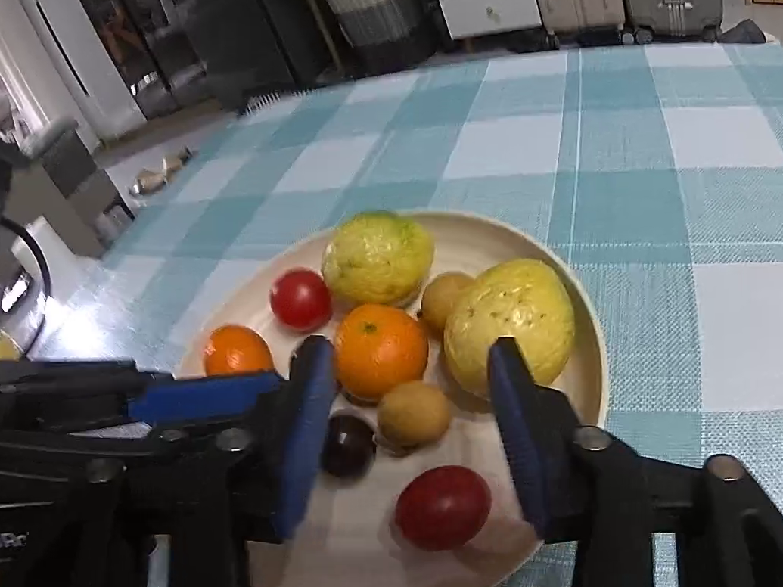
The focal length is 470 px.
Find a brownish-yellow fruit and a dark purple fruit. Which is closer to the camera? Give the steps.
Brownish-yellow fruit: at (445, 287), depth: about 20.1 cm
Dark purple fruit: at (349, 450), depth: about 15.9 cm
Compare the depths: 15.9 < 20.1
Closer to the camera: dark purple fruit
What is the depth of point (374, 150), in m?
0.394
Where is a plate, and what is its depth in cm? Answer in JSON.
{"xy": [349, 573], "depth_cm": 14.1}
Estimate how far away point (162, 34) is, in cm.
227.5
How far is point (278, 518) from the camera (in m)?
0.066
